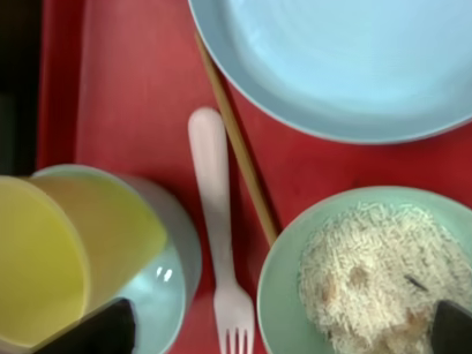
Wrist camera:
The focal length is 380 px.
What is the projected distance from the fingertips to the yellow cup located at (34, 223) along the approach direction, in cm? It's 7.0 centimetres.
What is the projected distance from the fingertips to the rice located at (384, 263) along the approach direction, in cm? It's 8.8 centimetres.
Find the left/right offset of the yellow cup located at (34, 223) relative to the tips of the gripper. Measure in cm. Roughly 11.1 centimetres to the left for the yellow cup located at (34, 223).
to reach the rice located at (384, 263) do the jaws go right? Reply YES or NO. YES
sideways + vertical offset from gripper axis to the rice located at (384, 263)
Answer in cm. In the tool frame, pointing the fingers straight at the rice located at (384, 263) calls for a shift of 5.3 centimetres to the right and 4.9 centimetres down.
